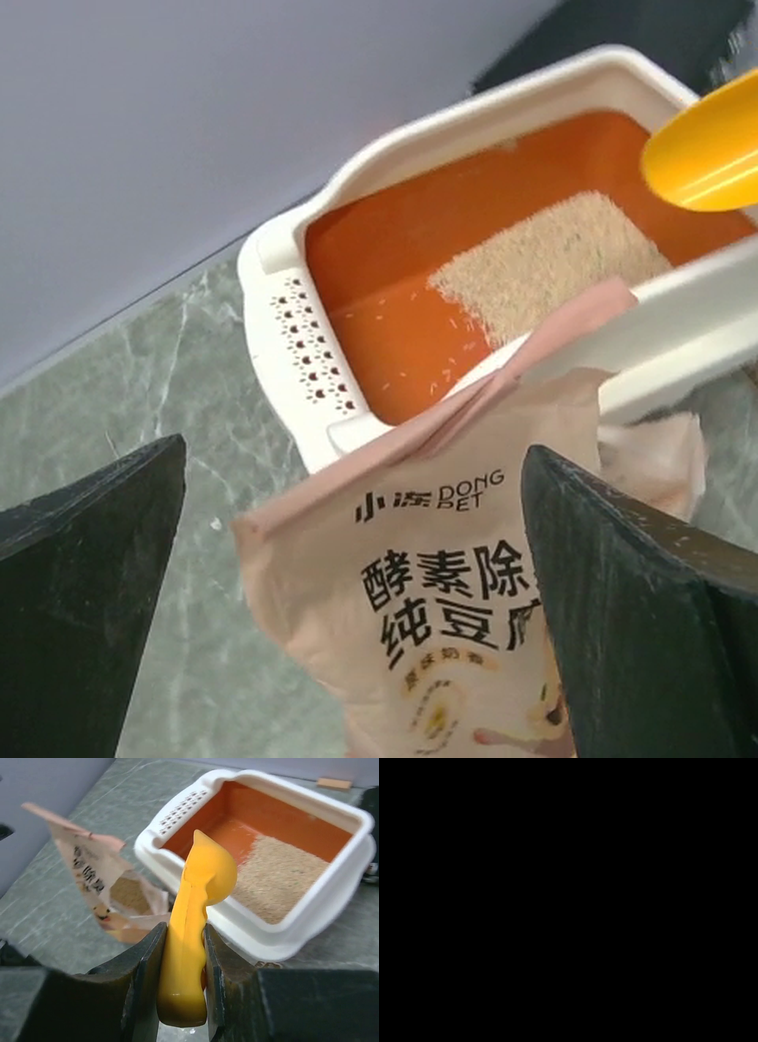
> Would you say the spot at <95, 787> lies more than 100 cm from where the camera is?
No.
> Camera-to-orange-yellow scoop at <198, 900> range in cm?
15.8 cm.
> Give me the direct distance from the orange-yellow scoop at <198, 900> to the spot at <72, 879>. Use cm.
60.0 cm.
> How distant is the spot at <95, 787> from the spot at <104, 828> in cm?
20.2 cm.
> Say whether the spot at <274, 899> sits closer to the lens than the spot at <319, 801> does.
No.
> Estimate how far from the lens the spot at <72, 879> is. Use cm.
64.7 cm.
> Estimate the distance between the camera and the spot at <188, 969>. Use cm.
11.2 cm.
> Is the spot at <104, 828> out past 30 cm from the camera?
Yes.
